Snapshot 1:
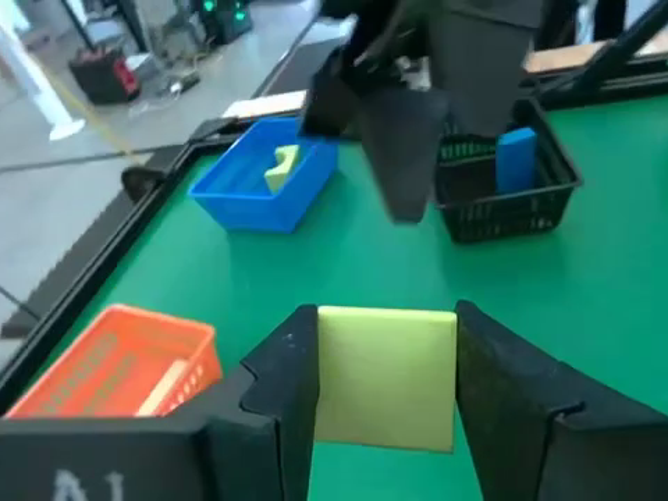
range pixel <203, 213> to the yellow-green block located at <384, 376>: 474 mm
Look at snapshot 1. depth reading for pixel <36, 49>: 4301 mm
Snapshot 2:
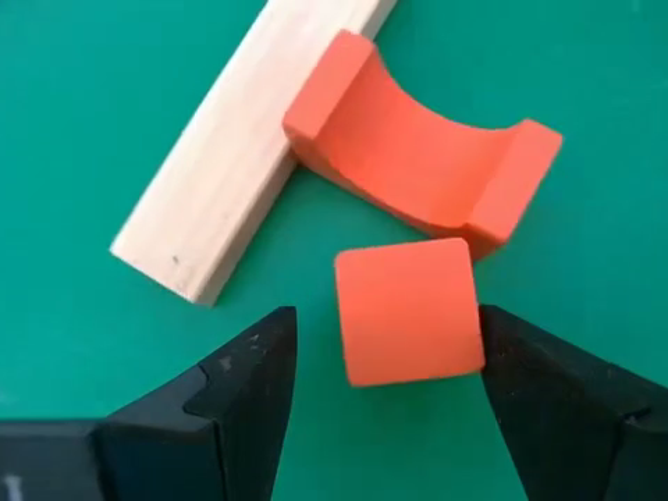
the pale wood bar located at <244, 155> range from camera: 130 mm
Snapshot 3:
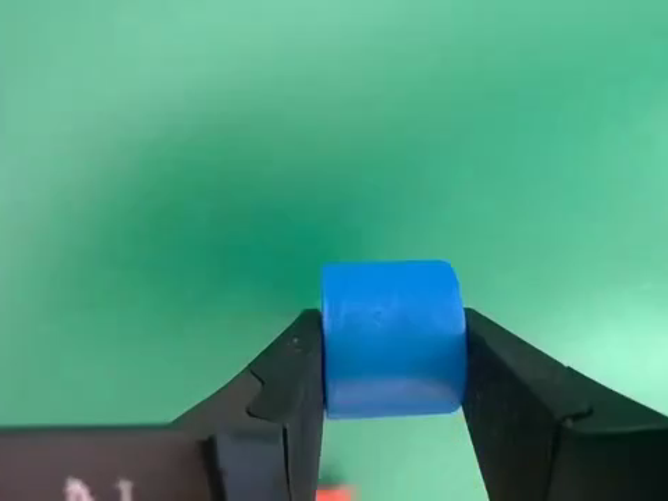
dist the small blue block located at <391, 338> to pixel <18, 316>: 101 mm
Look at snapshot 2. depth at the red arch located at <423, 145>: 123 mm
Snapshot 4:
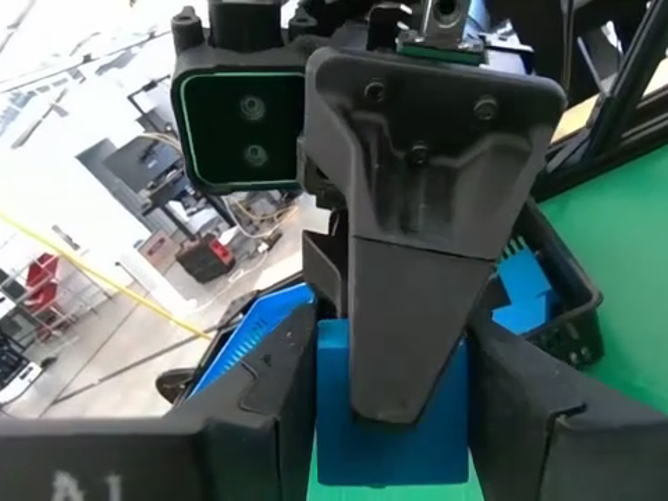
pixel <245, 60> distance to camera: 137 mm
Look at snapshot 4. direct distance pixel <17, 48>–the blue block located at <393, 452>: 4863 mm
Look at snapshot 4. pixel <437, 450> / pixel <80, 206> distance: 4746 mm
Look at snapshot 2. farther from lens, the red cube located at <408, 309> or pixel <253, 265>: pixel <253, 265>
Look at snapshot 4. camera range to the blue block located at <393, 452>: 87 mm
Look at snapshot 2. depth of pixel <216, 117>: 133 mm
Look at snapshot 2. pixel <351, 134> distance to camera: 120 mm
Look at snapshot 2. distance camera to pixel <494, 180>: 107 mm
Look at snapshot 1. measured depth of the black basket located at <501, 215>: 353 mm
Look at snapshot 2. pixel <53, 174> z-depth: 153 mm
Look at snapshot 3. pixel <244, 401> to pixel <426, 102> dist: 111 mm
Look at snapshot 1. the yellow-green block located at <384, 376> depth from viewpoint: 110 mm
